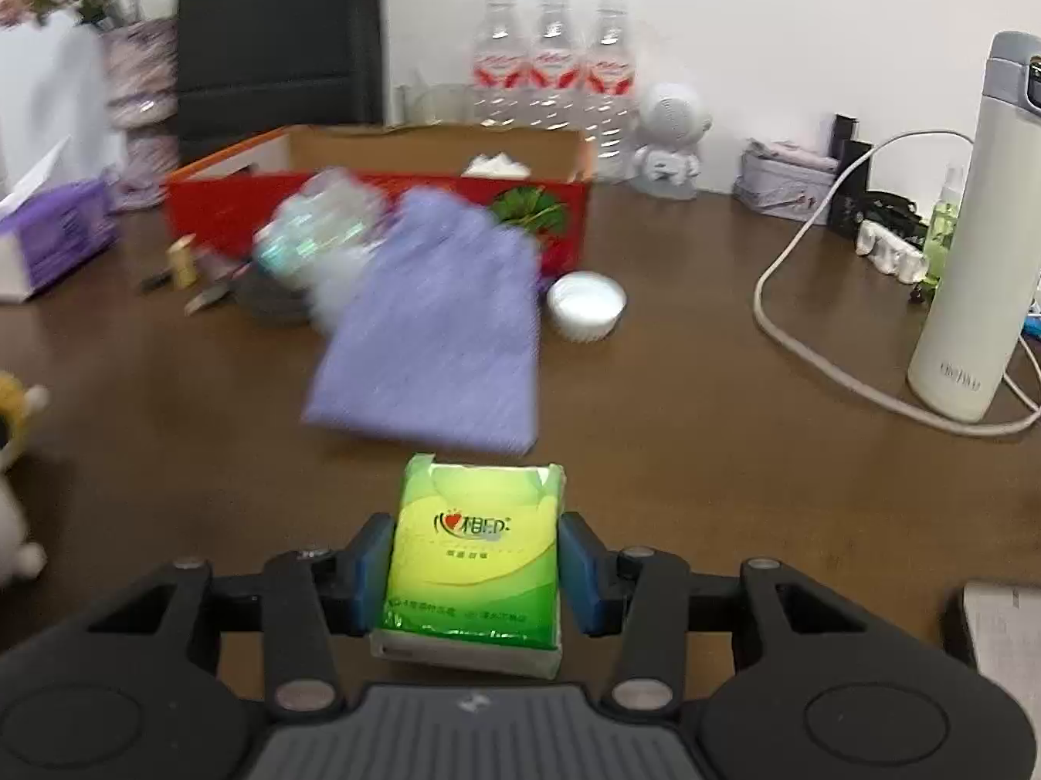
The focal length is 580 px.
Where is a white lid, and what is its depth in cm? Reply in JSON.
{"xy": [587, 304], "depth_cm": 31.4}
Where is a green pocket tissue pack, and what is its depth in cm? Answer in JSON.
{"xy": [474, 567], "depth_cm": 12.2}
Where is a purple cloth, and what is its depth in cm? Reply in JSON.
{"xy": [436, 329], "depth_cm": 27.3}
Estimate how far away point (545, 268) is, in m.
0.37
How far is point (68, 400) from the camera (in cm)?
26.4
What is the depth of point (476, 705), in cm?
5.5
